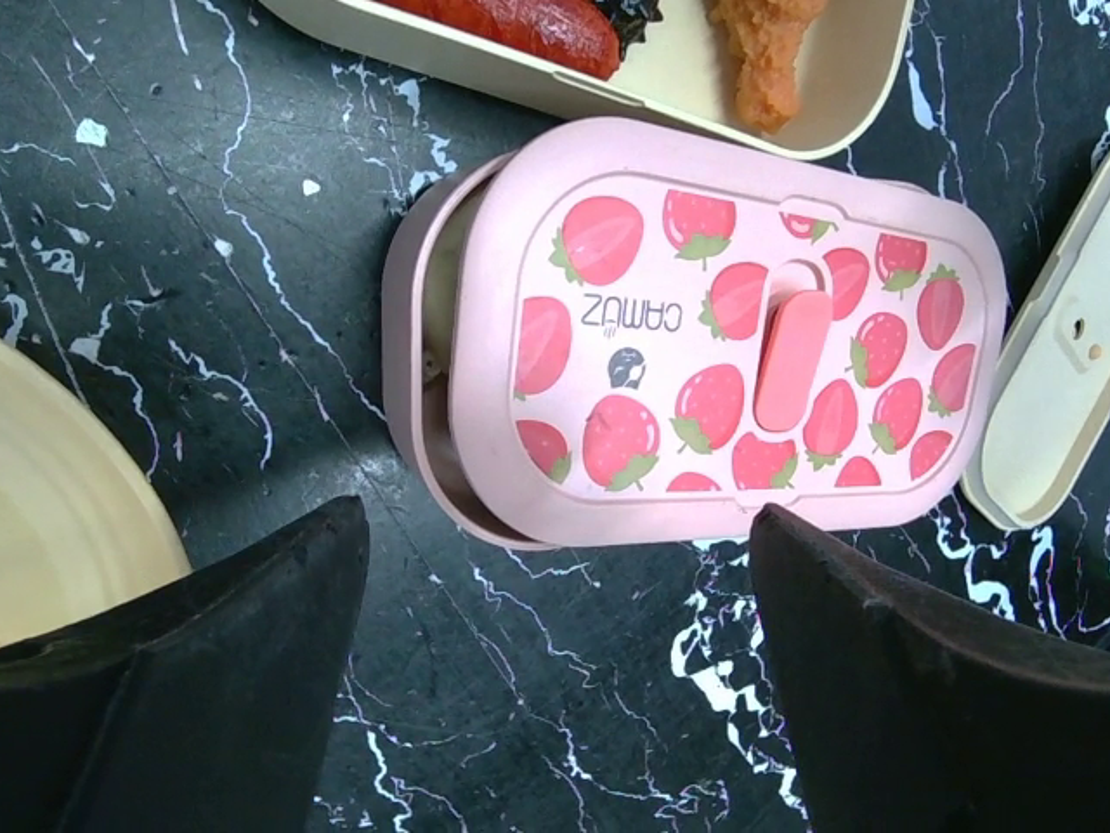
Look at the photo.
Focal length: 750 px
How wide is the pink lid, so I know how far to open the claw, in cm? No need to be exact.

about 10cm

